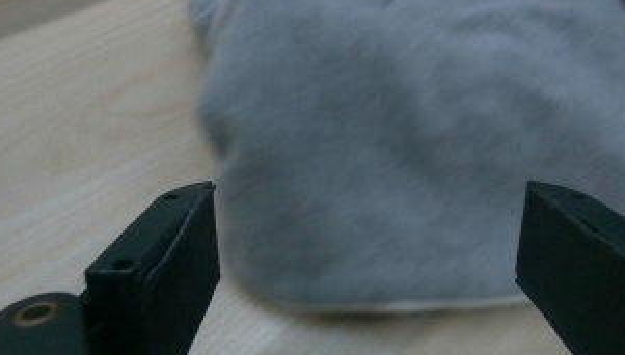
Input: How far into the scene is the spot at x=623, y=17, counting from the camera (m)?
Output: 0.164
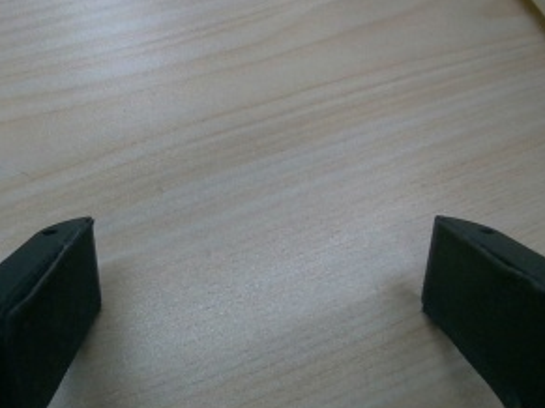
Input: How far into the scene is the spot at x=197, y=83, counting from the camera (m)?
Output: 0.134
